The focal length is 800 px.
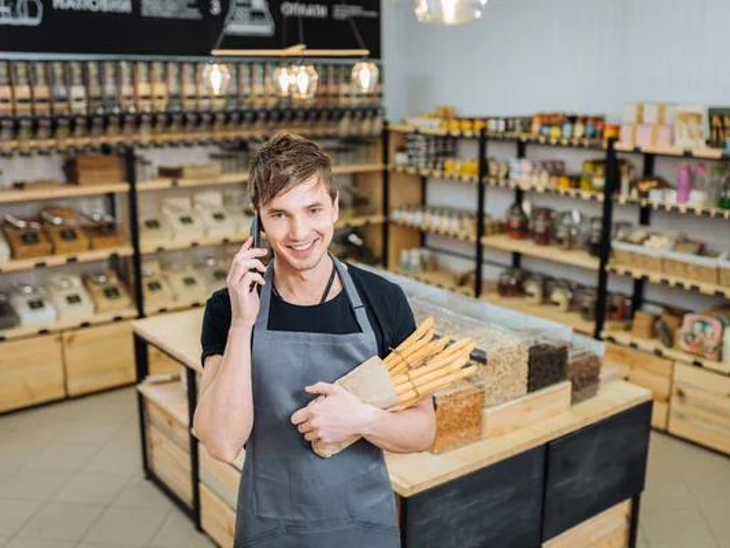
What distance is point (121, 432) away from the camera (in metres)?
4.79

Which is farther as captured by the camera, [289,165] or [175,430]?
[175,430]

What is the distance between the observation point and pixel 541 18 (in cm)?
569

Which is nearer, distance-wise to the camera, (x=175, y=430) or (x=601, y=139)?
(x=175, y=430)

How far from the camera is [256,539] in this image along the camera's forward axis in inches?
72.3

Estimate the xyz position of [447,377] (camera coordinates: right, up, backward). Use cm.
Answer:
(18, -23, -178)

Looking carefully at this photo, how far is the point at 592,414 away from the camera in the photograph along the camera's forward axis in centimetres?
299

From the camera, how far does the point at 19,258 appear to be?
506cm

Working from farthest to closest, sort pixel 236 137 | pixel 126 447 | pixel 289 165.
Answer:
pixel 236 137 > pixel 126 447 > pixel 289 165

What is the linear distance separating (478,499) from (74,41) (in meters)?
4.18

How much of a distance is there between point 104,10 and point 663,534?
465cm

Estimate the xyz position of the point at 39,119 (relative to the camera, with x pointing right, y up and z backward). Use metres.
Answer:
(-2.01, 0.95, -4.94)

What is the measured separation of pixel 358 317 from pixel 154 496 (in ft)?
8.90

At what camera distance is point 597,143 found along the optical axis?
4882 mm

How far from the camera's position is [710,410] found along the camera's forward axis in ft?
14.7

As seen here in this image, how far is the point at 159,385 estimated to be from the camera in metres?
4.06

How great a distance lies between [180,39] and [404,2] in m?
2.06

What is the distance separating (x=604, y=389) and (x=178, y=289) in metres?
3.40

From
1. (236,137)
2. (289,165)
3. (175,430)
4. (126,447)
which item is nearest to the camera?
(289,165)

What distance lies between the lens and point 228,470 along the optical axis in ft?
10.7

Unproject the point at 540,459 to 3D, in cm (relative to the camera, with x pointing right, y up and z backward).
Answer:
(63, -67, -286)

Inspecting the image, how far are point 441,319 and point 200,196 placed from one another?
3.26 meters

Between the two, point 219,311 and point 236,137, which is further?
point 236,137
